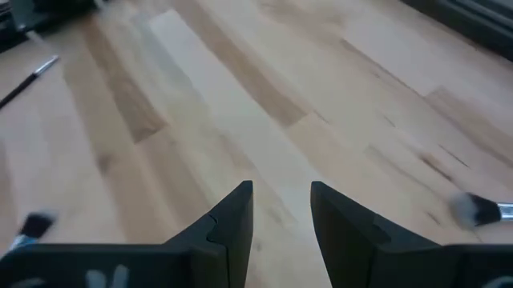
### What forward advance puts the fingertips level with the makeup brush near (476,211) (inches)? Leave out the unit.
2.7

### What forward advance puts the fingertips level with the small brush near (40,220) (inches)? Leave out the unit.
4.3

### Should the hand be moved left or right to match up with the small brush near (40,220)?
left

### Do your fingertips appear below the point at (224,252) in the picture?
no

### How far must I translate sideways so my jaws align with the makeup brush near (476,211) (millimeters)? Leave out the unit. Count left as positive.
-156

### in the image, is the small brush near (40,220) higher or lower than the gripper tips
lower

